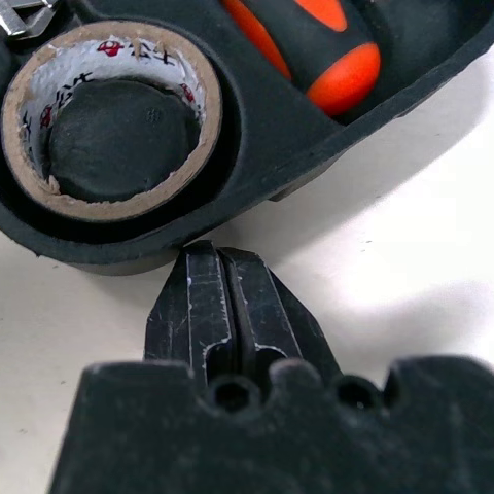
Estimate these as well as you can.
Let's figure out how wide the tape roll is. 55 mm
